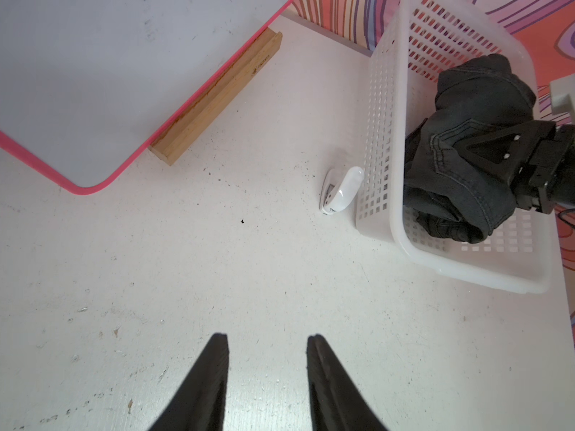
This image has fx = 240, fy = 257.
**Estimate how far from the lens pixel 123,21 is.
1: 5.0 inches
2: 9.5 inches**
1

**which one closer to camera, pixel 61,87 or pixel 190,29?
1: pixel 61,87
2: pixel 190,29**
1

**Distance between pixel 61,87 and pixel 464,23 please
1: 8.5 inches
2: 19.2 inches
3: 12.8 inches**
2

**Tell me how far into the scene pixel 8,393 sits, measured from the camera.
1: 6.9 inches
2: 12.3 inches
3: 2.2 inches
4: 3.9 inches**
1

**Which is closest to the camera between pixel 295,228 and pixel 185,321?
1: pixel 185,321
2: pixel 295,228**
1

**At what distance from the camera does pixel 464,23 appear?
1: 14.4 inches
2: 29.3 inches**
1

